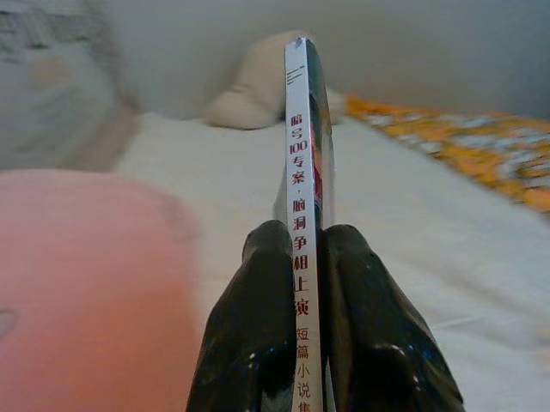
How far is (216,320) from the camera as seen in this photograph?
0.065m

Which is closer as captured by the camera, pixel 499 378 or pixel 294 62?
pixel 294 62

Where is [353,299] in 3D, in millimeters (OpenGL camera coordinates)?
(14, -17, -64)

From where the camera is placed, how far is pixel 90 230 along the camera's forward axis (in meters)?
0.329

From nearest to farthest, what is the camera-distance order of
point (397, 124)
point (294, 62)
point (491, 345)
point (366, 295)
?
point (366, 295) → point (294, 62) → point (491, 345) → point (397, 124)

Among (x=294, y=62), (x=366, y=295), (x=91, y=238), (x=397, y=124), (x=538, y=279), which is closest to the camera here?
(x=366, y=295)

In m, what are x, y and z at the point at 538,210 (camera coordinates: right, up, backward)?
(0.513, -0.008, -0.686)

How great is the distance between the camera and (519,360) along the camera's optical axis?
14.73 inches

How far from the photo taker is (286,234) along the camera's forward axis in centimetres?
8.6

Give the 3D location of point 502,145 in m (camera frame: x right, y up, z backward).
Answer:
(0.666, 0.181, -1.034)

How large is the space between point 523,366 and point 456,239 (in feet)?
0.824

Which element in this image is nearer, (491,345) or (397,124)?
(491,345)

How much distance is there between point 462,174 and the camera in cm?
83.3

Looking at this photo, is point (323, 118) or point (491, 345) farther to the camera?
point (491, 345)

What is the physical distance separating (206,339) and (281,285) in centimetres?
1.7

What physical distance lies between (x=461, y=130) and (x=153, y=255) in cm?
113.1

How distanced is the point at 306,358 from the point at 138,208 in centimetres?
36.3

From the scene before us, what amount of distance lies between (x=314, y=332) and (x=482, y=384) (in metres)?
0.364

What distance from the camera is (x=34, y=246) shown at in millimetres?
286

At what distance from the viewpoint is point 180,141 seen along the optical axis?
909 mm

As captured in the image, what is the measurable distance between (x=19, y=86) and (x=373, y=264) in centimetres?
66.7

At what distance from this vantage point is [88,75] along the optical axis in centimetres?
84.9

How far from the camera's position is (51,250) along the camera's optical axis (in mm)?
289
